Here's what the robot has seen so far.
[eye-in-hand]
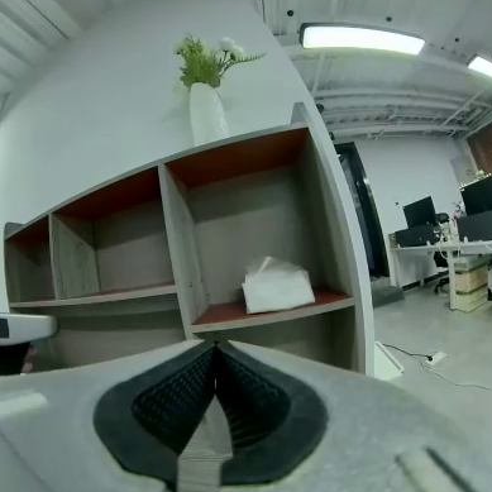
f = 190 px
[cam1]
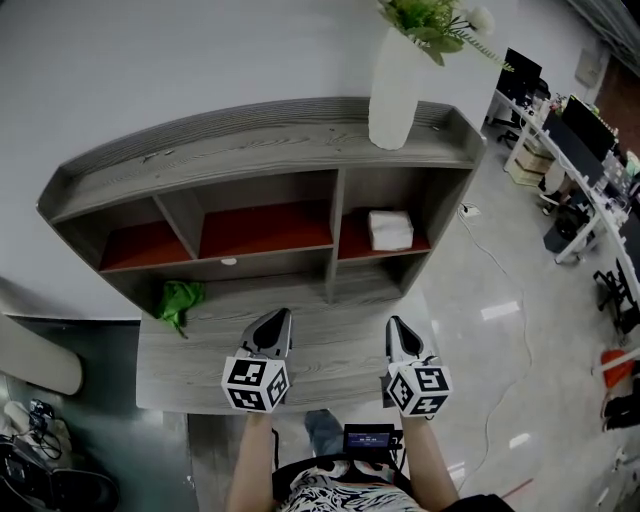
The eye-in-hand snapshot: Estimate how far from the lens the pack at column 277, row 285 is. About 27.0 cm.
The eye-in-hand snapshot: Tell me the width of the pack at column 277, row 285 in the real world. About 10.2 cm.
